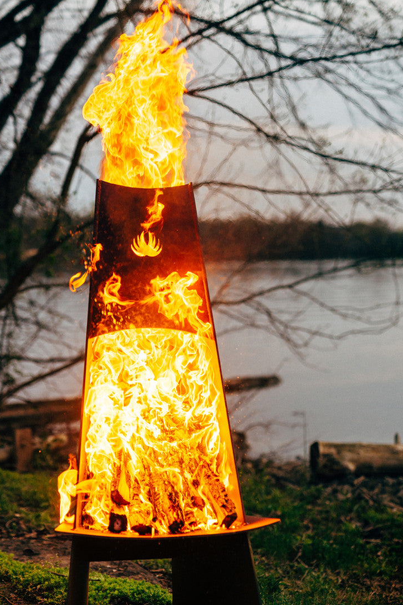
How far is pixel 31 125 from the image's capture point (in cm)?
799

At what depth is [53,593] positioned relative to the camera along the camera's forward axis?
3.48 meters

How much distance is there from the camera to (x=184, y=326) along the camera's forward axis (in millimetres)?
3186

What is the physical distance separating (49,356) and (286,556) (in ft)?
16.4

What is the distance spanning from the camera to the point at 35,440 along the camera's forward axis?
9.02m

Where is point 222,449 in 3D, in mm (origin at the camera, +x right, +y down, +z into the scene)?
(108, 769, 3080)

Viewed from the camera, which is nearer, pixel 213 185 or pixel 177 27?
pixel 177 27

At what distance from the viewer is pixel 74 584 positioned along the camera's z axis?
275 centimetres

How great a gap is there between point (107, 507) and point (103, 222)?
1.51m

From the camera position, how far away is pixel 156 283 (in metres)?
3.16

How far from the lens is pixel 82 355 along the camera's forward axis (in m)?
8.12

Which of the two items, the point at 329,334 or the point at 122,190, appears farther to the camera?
the point at 329,334

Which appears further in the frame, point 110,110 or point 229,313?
point 229,313

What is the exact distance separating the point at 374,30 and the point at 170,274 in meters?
3.49

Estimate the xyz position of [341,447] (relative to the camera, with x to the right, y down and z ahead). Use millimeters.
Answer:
(1721, 1787, 7233)

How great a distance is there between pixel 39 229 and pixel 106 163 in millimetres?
4083

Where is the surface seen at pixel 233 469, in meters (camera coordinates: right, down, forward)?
(0.17, 0.86, 3.01)

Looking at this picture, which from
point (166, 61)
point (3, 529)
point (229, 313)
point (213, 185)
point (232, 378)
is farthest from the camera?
point (232, 378)

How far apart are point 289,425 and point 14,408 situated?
188 inches

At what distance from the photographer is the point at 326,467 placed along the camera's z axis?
6977 millimetres

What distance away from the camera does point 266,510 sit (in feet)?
18.9

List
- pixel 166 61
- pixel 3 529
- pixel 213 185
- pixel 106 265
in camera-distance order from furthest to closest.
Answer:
pixel 213 185 → pixel 3 529 → pixel 166 61 → pixel 106 265

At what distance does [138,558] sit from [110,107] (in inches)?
100
